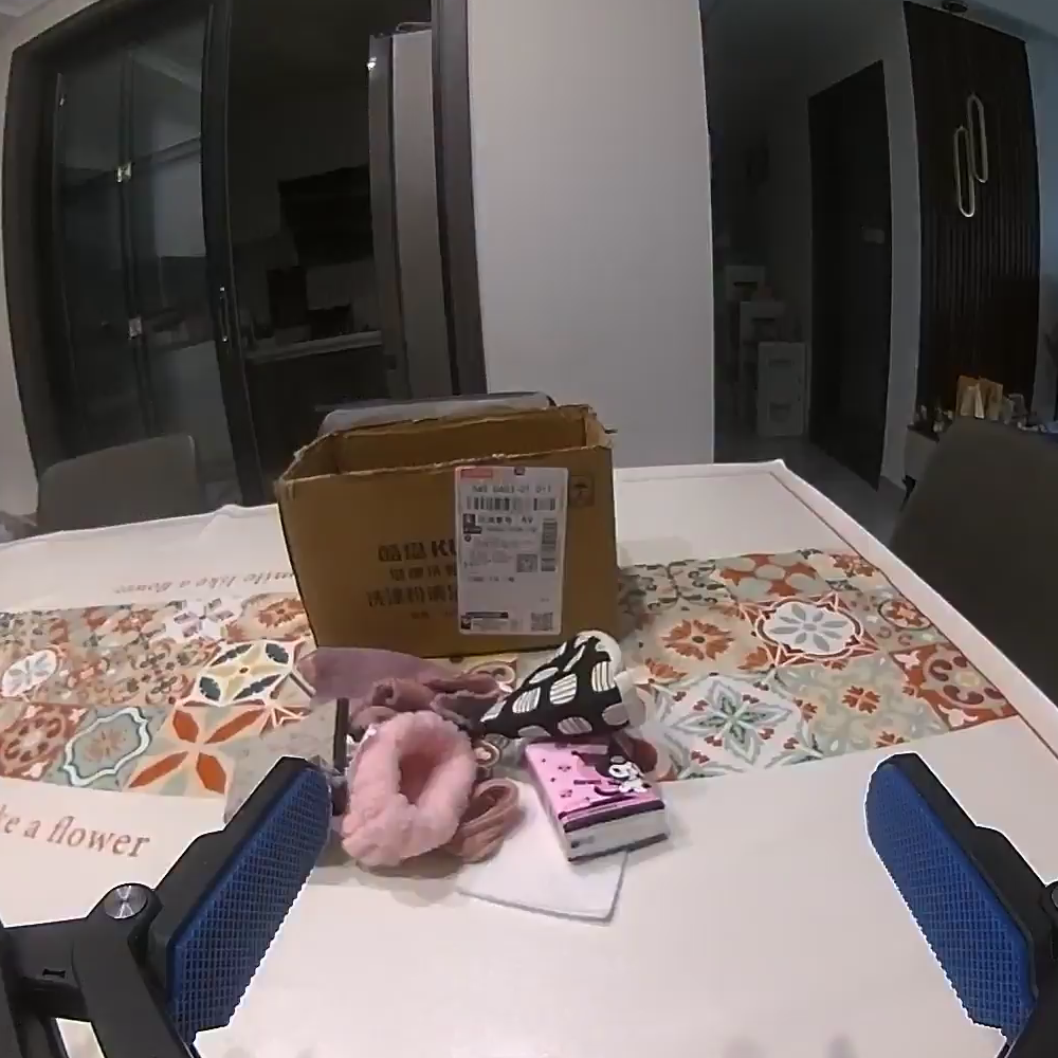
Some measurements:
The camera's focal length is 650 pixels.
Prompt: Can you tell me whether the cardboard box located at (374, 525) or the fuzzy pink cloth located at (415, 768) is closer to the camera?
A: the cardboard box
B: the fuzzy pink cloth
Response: B: the fuzzy pink cloth

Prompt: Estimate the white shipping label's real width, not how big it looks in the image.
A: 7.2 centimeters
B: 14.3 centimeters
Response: A: 7.2 centimeters

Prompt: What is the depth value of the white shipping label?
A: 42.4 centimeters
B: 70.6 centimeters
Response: A: 42.4 centimeters

